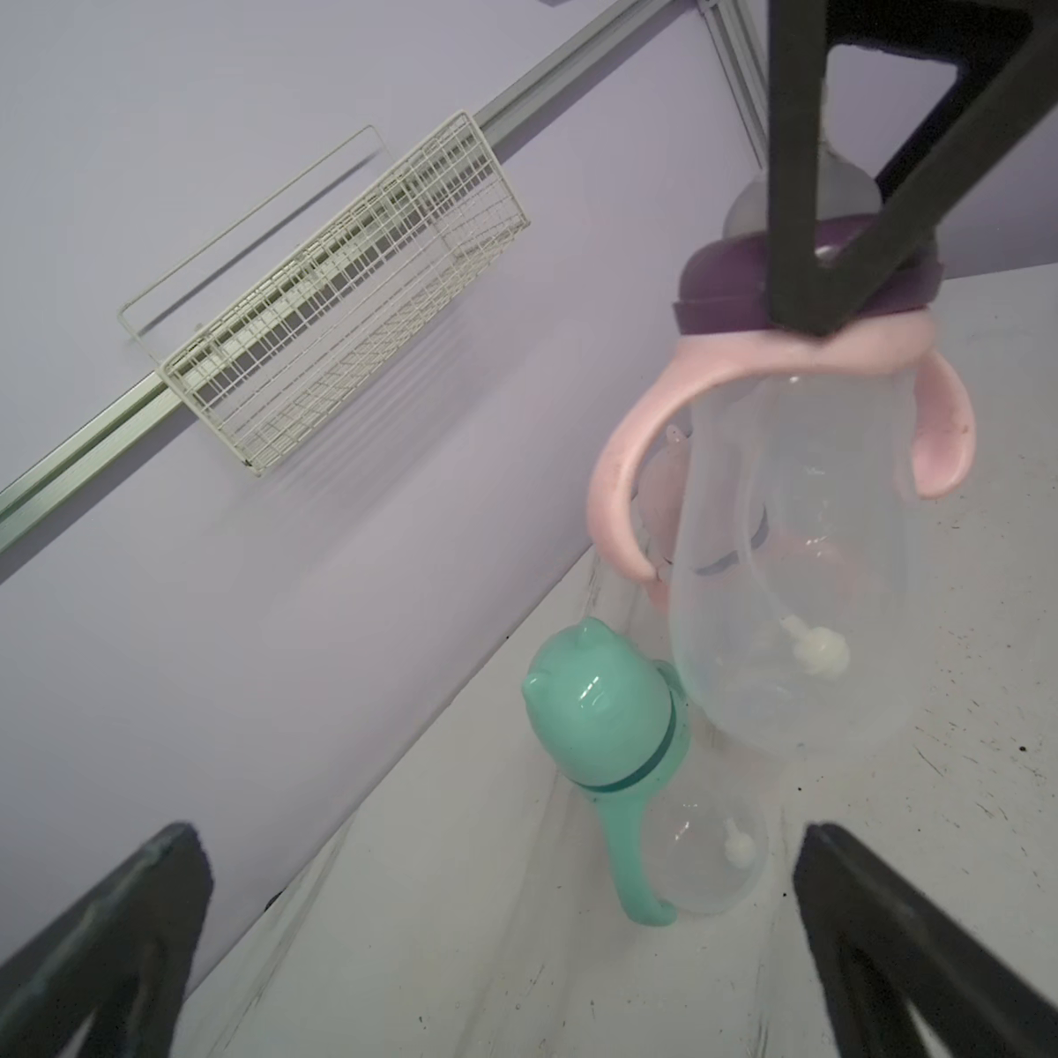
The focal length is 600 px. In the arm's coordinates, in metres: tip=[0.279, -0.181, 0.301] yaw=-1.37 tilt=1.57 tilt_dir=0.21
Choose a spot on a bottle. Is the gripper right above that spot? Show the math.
Bottle: pixel (605, 699)
Going straight down, the gripper lands: below the picture
Gap right in the picture ≈ -0.021 m
Gap up in the picture ≈ 0.145 m
Picture right, in the arm's axes = (cos(yaw), sin(yaw)) = (cos(-1.37), sin(-1.37)) = (0.199, -0.980)
Picture up, in the arm's axes = (-sin(yaw), cos(yaw)) = (0.980, 0.199)
Move = gap right × picture right + gap up × picture up = -0.021 × (0.199, -0.980) + 0.145 × (0.980, 0.199) = (0.138, 0.049) m
Target = tip + move = (0.279, -0.181) + (0.138, 0.049) = (0.417, -0.132) m
Length of the move = √(0.138² + 0.049²) = 0.146 m
Lined up (within 0.02 m)? 0.146 ≥ 0.02, so no
